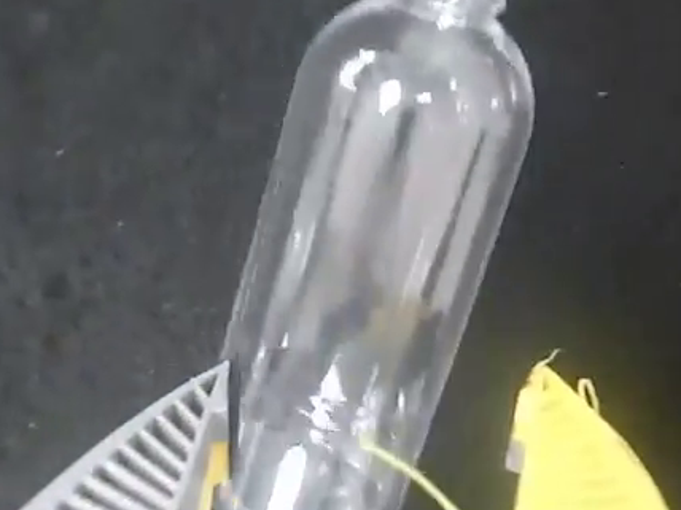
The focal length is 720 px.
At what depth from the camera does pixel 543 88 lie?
0.152m

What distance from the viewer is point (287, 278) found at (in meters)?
0.118

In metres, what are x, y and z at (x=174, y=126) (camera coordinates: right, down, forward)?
(-0.034, -0.026, 0.149)

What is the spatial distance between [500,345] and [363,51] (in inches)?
3.15

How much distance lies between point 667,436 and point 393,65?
0.382ft

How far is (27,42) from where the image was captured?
143mm

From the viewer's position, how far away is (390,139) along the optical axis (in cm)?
11.0

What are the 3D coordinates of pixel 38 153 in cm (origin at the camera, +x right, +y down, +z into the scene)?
(-6.2, -2.1, 14.9)

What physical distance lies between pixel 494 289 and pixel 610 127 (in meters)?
0.041

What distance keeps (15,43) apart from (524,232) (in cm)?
11.1

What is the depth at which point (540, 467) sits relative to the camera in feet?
0.341

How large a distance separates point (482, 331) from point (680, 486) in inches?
2.53

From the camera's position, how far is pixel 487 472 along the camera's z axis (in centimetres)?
17.1

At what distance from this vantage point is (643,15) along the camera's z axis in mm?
150

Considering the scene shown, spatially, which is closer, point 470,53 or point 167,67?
point 470,53

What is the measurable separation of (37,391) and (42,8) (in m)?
0.082

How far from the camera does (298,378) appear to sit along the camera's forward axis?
0.391 feet

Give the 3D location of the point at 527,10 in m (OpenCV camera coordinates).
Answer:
(0.037, -0.049, 0.148)

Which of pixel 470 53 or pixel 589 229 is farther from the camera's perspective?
pixel 589 229

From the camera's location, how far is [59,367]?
15.9cm

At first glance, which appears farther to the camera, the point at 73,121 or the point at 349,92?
the point at 73,121
